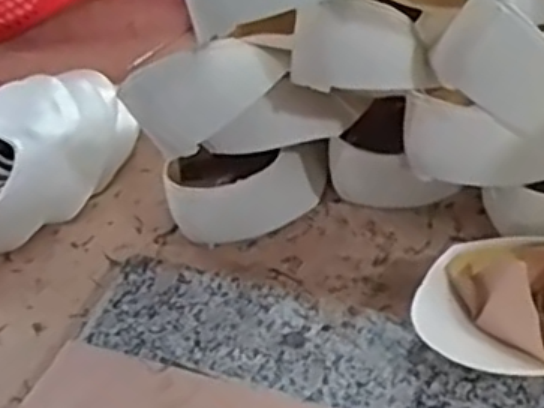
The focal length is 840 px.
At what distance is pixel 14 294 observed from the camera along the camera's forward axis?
2.029 ft

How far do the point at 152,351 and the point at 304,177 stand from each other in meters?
0.193

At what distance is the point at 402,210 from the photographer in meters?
0.653

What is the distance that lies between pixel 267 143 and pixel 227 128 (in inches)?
1.99

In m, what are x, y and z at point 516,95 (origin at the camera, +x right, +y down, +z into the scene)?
(0.162, -0.072, 0.559)

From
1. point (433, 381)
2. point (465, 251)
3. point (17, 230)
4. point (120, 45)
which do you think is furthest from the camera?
point (120, 45)

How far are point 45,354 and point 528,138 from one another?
1.178 feet

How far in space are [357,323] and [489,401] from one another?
0.099 metres

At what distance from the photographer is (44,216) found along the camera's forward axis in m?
0.649

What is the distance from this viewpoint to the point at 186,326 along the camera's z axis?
0.559 meters

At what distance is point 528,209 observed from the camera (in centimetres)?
58.5

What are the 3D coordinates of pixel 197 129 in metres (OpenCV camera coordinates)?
(-0.051, -0.050, 0.571)

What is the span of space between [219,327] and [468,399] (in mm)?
168

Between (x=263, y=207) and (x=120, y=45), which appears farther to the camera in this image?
(x=120, y=45)

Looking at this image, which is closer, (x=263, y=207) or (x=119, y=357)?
(x=119, y=357)

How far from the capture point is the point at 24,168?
2.081ft

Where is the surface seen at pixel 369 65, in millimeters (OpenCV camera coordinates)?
(65, -93, 569)

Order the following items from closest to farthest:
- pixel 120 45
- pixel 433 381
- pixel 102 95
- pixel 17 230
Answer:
pixel 433 381, pixel 17 230, pixel 102 95, pixel 120 45

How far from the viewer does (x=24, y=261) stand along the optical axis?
641mm

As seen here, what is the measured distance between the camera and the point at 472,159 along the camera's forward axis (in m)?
0.575

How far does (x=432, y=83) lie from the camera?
60.3cm

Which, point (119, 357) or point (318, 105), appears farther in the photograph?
point (318, 105)

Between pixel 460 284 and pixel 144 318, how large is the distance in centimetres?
21.4
